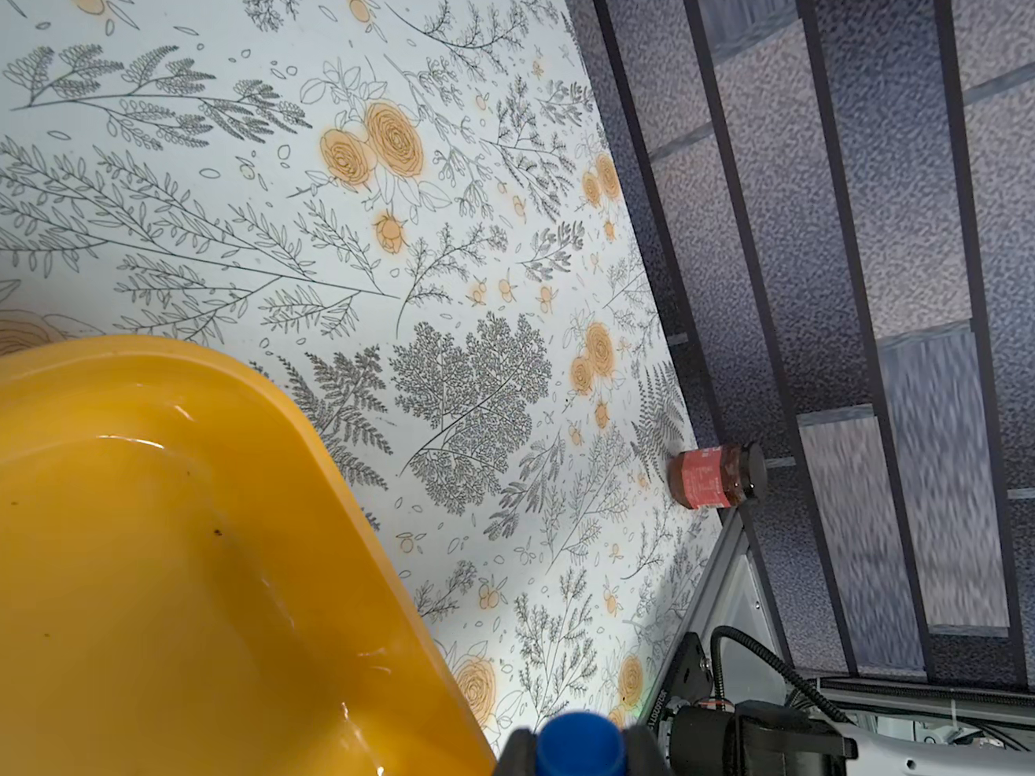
If you stretched a string from the yellow tray located at (137, 704) straight to the red jar located at (714, 476), how long would it be? No need to be exact. Don't use digits.
forty-three centimetres
Length of the red jar? No need to be exact. Don't use digits.
nine centimetres
When you look at this photo, can you tell me which of the two, the red jar or the yellow tray, is positioned farther away from the camera that took it?
the red jar
